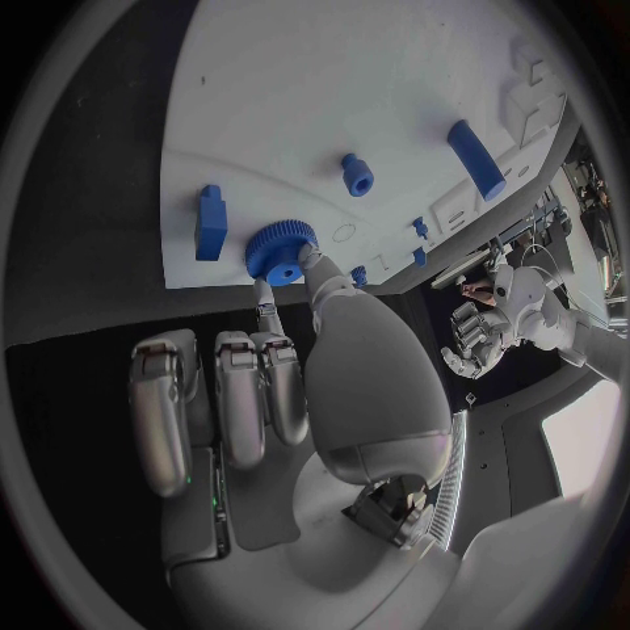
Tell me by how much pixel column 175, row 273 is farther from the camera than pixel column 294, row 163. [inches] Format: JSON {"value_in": 1.8}
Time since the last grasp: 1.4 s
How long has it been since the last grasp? It has been 1.4 seconds since the last grasp.
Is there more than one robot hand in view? Yes, there are two.
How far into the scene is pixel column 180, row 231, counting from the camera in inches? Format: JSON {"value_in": 3.4}
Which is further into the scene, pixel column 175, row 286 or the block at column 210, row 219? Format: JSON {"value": "pixel column 175, row 286"}
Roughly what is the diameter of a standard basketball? About 24 centimetres
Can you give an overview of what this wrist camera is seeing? A silvery robot hand is reaching toward a pale board that holds several blue parts, with its fingertips at a toothed blue gear. Another robot hand is visible off to the right, and the surroundings are mostly dark.
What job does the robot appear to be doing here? It seems to be gripping a part to place it on or remove it from the board.
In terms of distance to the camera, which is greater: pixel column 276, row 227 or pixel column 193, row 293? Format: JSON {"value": "pixel column 193, row 293"}
